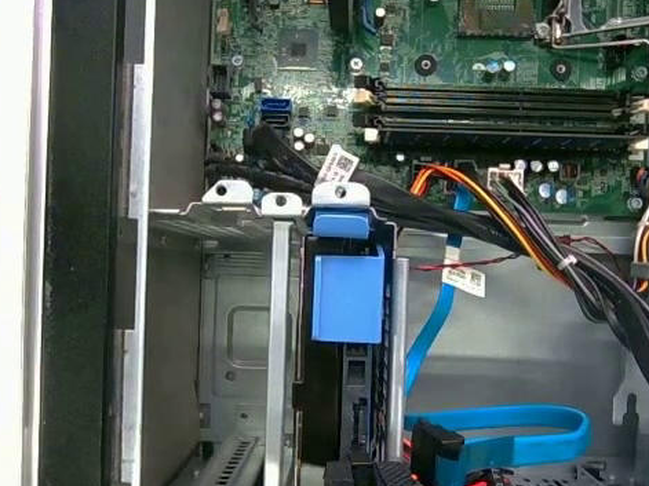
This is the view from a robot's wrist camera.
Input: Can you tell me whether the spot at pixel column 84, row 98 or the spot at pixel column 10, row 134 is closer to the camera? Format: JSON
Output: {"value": "spot at pixel column 84, row 98"}
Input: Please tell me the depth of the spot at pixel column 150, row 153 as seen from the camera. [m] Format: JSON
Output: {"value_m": 0.161}
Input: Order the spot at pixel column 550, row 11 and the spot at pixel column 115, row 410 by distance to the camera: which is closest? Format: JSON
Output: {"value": "spot at pixel column 115, row 410"}
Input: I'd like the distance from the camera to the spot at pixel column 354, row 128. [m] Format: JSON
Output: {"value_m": 0.308}
